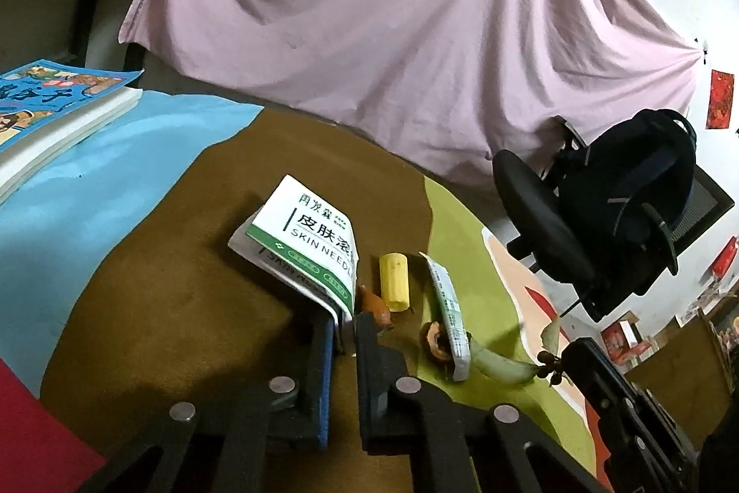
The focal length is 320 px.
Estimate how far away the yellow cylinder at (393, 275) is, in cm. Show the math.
Physical size ≈ 3.3 cm
Edge pixels: (392, 252), (396, 313)
Size in pixels = √((396 − 392)² + (313 − 252)²) = 61 px
Depth = focal length × physical size / size in pixels = 320 × 3.3 / 61 = 17.3 cm
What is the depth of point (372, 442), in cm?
6.6
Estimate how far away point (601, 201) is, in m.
0.568
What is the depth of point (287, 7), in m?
0.677
